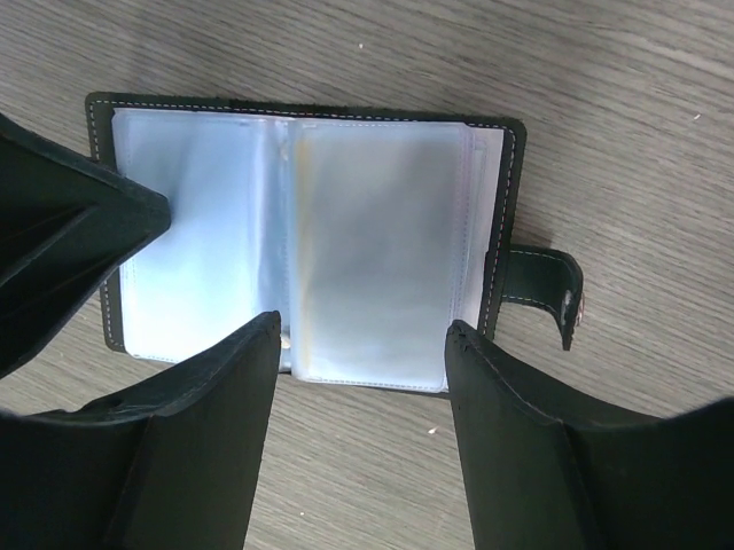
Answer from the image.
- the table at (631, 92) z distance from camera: 13.6 cm.
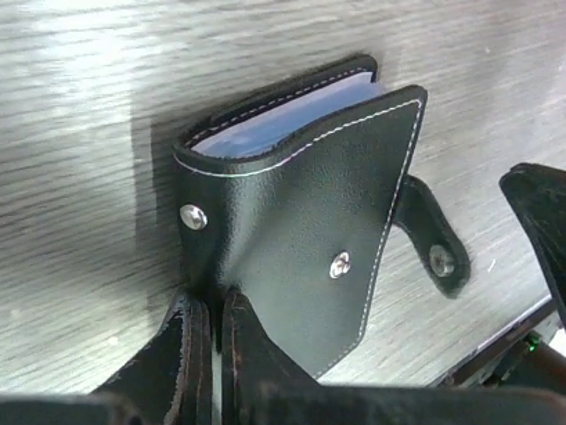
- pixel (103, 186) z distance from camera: 11.7 cm.
